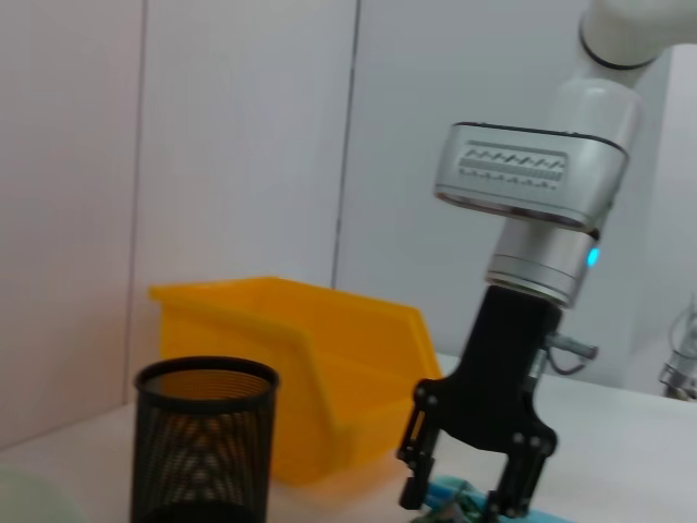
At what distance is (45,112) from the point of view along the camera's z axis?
1.621 feet

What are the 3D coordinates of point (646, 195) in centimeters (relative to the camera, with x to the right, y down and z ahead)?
(35.7, -8.1, 78.5)

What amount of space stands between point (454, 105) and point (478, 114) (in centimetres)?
3.4

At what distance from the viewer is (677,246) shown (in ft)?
7.38

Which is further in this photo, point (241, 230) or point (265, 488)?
point (241, 230)

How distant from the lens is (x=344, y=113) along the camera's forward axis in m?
0.92

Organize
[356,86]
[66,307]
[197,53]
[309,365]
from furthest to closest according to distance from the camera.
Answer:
[356,86]
[197,53]
[66,307]
[309,365]

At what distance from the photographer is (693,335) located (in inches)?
70.34

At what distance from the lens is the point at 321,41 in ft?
2.74

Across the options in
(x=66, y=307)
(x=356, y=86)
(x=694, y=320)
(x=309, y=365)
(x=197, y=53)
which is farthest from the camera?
(x=694, y=320)

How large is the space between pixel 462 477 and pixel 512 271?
8.88 inches

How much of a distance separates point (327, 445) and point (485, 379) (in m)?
0.13

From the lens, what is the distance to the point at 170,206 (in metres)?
0.63

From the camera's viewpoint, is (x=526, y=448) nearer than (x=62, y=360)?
Yes

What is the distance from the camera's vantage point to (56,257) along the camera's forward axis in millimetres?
520

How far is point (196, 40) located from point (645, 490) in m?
0.55

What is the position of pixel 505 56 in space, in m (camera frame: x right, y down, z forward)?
(0.204, -0.260, 0.831)

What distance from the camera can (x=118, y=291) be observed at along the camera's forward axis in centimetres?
58.4

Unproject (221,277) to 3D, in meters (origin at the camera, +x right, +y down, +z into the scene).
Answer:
(-0.129, 0.014, 0.714)

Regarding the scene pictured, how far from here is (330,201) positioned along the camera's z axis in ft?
3.01

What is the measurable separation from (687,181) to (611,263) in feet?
5.43

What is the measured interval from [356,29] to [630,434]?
0.61 meters

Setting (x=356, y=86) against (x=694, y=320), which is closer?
(x=356, y=86)
